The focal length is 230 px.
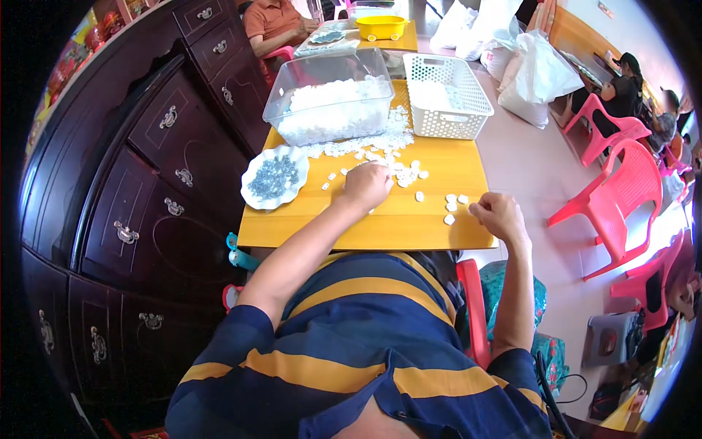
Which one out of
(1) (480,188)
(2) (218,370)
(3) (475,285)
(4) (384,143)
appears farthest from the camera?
(4) (384,143)

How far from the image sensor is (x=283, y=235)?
0.477 metres

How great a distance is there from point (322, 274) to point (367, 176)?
208mm

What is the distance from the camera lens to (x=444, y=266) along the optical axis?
0.492 metres

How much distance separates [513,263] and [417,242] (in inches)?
7.61

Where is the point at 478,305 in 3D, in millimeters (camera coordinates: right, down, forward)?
(221, 168, 384)

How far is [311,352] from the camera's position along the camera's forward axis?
21.6 centimetres

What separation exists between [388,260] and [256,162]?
422 mm

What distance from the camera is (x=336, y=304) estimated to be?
31.2 cm

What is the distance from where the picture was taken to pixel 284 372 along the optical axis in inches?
6.81

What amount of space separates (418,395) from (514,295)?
247 mm

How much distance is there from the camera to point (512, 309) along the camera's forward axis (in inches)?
12.02

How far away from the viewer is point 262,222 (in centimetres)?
48.8

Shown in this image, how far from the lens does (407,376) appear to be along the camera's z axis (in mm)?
194

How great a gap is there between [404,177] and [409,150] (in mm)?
81

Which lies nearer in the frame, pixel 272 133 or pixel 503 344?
pixel 503 344

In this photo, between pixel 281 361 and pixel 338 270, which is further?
pixel 338 270

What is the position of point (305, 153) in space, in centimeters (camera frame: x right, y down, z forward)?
(-15.7, -17.4, 55.2)

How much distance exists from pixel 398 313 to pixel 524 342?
0.805 ft

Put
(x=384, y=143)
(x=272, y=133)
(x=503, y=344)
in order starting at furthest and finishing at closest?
(x=272, y=133)
(x=384, y=143)
(x=503, y=344)

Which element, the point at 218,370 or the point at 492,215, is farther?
the point at 492,215

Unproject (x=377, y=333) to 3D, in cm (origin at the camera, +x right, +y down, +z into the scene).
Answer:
(1.4, 14.2, 26.0)

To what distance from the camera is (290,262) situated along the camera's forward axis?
0.333m
